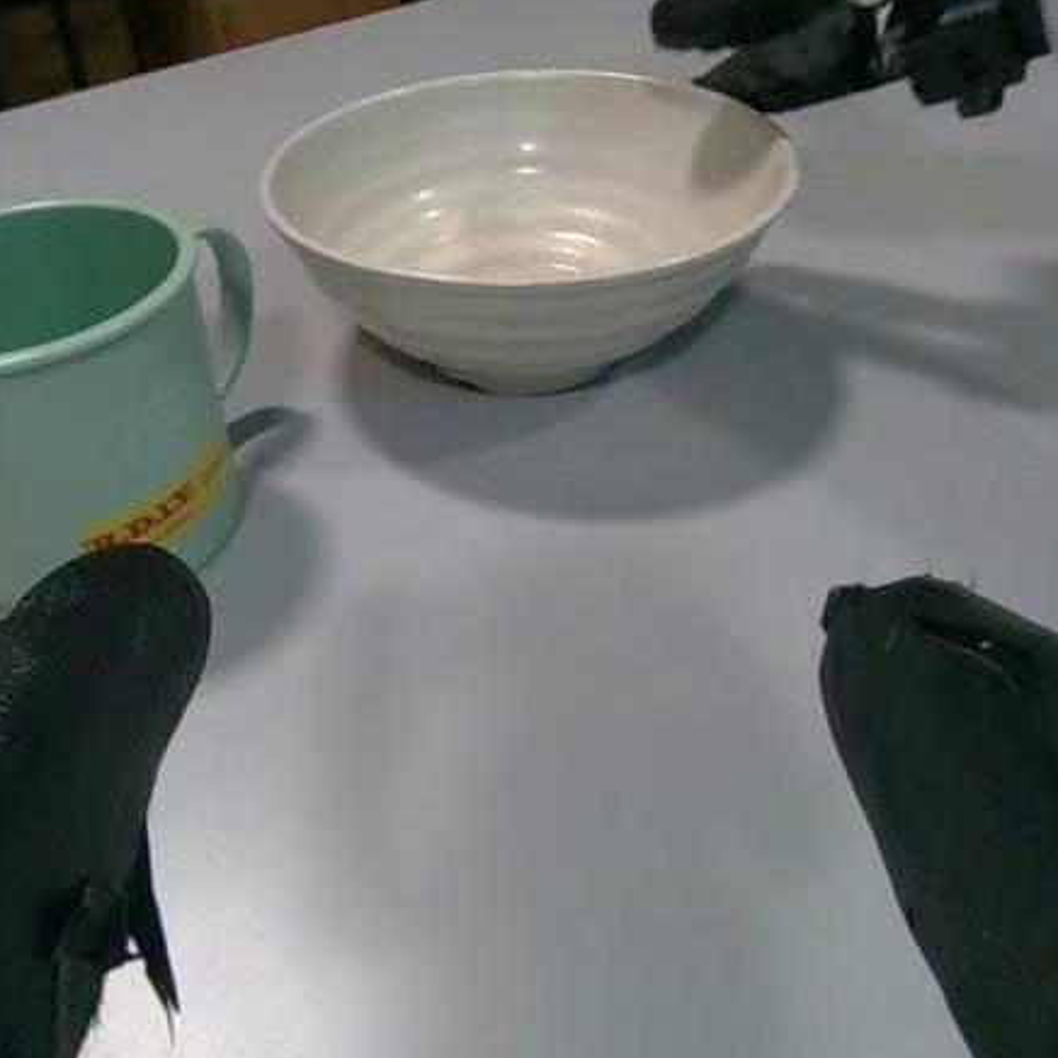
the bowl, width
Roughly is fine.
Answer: 135 millimetres
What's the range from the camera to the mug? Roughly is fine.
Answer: 195 millimetres
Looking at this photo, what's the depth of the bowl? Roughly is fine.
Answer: 364 millimetres
